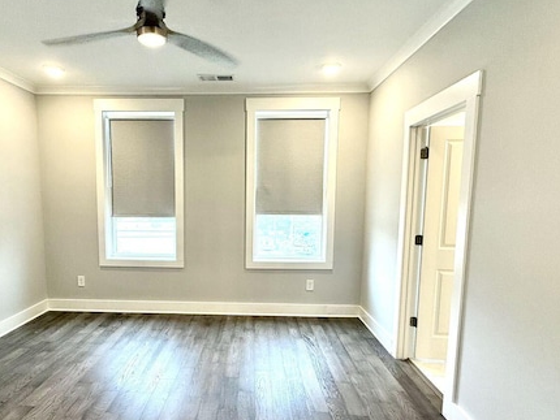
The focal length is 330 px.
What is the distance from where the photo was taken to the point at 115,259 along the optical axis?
377cm

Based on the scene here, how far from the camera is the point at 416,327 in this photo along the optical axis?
2.97 metres

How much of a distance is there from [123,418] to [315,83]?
139 inches

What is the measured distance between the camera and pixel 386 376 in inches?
104

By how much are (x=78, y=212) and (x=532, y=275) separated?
411 cm

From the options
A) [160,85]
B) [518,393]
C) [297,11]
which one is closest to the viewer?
[518,393]

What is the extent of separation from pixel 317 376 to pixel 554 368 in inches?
60.3

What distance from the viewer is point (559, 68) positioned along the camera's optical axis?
154 centimetres

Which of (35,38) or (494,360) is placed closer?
(494,360)

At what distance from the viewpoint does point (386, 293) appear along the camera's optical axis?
3.30 metres

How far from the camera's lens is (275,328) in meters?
3.52

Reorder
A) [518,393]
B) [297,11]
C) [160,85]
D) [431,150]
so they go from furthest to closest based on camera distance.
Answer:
[160,85] → [431,150] → [297,11] → [518,393]

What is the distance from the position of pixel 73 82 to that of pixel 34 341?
275 cm

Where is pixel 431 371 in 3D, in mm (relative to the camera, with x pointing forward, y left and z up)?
(2809, -1235, -1352)

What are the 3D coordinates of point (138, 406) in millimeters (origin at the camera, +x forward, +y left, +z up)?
(2004, 944, -1311)

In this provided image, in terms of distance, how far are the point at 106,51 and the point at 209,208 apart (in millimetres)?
1832

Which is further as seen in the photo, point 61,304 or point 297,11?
point 61,304

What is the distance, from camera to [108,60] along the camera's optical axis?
2.92m

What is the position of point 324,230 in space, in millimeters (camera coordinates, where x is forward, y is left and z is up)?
(3927, -495, -261)

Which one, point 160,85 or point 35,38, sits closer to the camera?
point 35,38

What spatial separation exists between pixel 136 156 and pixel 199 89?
108 centimetres

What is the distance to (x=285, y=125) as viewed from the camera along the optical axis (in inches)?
154

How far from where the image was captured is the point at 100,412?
191cm
